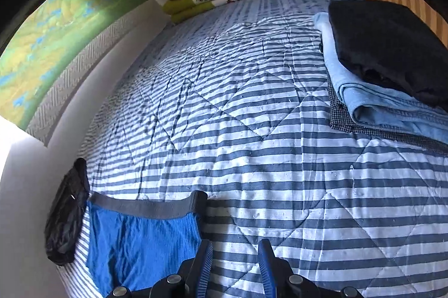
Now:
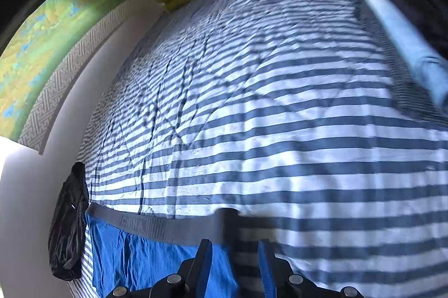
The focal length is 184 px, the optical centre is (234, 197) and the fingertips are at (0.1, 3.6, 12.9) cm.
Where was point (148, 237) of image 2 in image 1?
[142, 216]
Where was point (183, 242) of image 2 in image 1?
[168, 217]
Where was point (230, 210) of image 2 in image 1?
[201, 193]
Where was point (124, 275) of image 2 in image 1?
[118, 250]
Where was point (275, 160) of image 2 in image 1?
[234, 162]
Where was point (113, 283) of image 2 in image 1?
[107, 258]
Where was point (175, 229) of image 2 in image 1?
[163, 209]
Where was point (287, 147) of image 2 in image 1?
[242, 153]
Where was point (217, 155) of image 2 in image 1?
[197, 159]
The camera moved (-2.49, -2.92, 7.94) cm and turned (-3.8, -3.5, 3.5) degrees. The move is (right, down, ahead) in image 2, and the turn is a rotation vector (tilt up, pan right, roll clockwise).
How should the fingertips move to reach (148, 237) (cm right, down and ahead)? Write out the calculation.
Same point in image 1: (142, 216)
Lens distortion: noticeable, but triangulation still works here
Corrected for the turn = (142, 216) rotated by (3.8, 3.5, -3.5) degrees = (157, 208)
Disparity in y = 208 − 237 = -29 px
Pixels from centre = 208 − 197 = 11 px
Depth = (focal length × move down − pixels from centre × move ahead) ÷ disparity = (184 × (-2.92) − 11 × 7.94) ÷ (-29) = (-537.28 − 87.34) ÷ (-29) = -624.62 ÷ (-29) = 21.5 cm
Right of the camera ≈ -11.1 cm
Down from the camera ≈ 5.1 cm
Offset = (right, down, depth) − fingertips = (-11.1, 5.1, 21.5) − (0.1, 3.6, 12.9) = (-11.2, 1.5, 8.6) cm
Would closing now pinch that exact spot? no
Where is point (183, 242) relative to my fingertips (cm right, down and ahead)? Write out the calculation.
Same point in image 1: (168, 217)
Lens distortion: small
Corrected for the turn = (168, 217) rotated by (3.8, 3.5, -3.5) degrees = (182, 208)
Disparity in y = 208 − 242 = -34 px
Pixels from centre = 208 − 197 = 11 px
Depth = (focal length × move down − pixels from centre × move ahead) ÷ disparity = (184 × (-2.92) − 11 × 7.94) ÷ (-34) = (-537.28 − 87.34) ÷ (-34) = -624.62 ÷ (-34) = 18.4 cm
Right of the camera ≈ -5.4 cm
Down from the camera ≈ 4.7 cm
Offset = (right, down, depth) − fingertips = (-5.4, 4.7, 18.4) − (0.1, 3.6, 12.9) = (-5.5, 1.1, 5.5) cm
Would closing now pinch that exact spot? no
